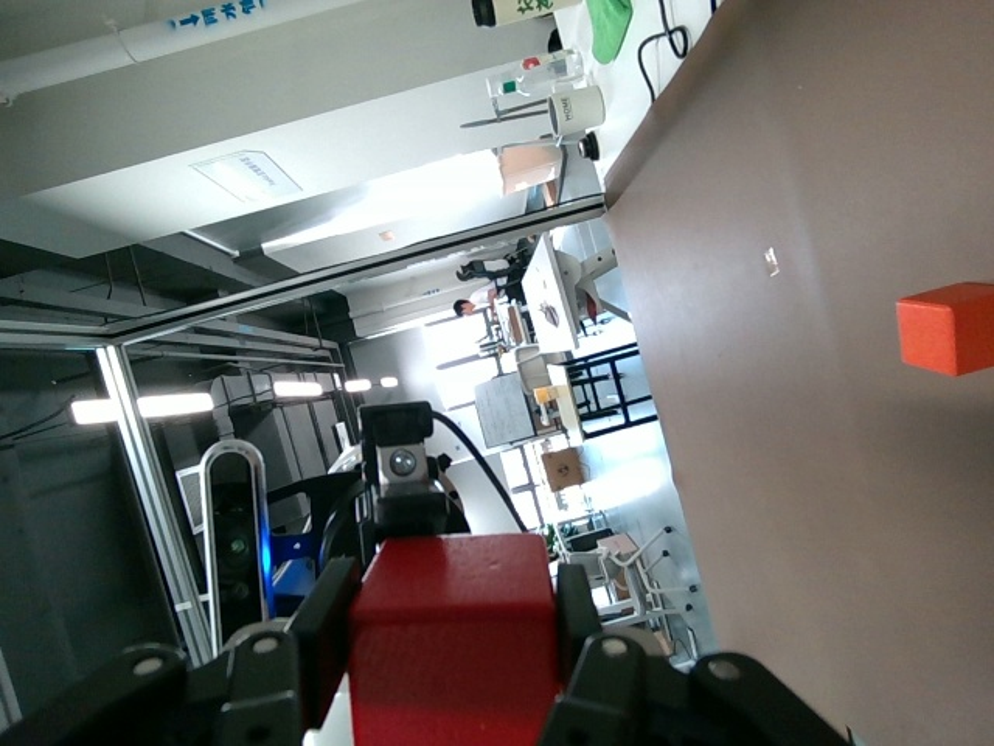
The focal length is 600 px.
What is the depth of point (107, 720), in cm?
9.5
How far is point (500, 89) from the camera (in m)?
1.385
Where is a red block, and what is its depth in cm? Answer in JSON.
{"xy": [454, 664], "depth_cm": 13.5}
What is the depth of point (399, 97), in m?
2.416
